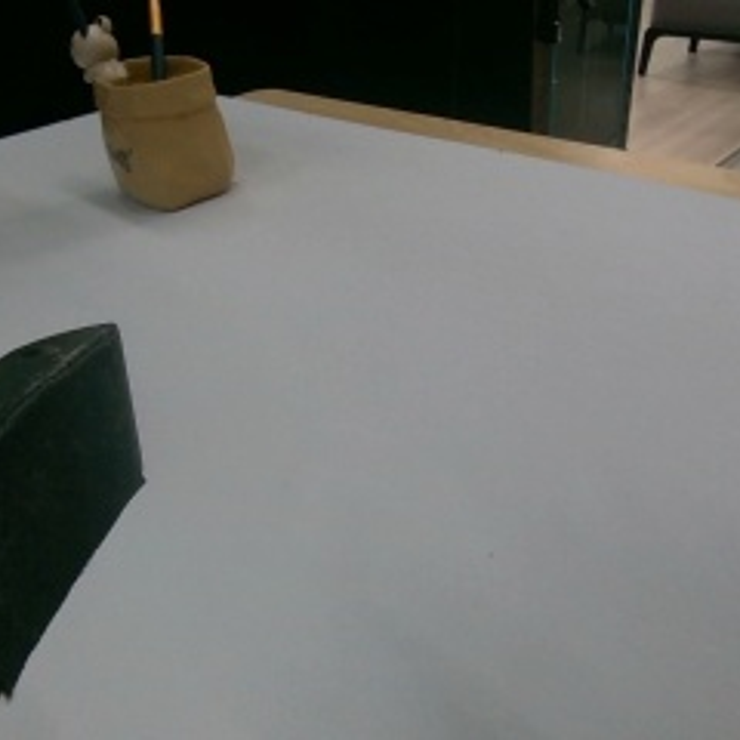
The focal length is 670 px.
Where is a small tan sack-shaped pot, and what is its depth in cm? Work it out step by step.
Position in the image: (161, 118)
Edge pixels: (106, 147), (219, 115)
Size in the image = √((219 − 106)² + (147 − 115)²) = 117 px
True size ≈ 7.2 cm
Distance from the camera = focal length × true size / size in the image = 670 × 7.2 / 117 = 41.2 cm
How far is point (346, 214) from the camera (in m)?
0.405
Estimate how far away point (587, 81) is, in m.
1.764
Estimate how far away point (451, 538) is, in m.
0.202
